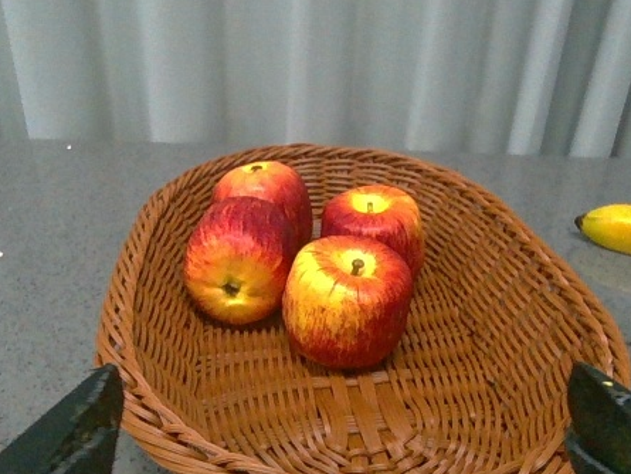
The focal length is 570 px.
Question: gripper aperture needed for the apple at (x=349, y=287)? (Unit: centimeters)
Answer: 6.4 centimeters

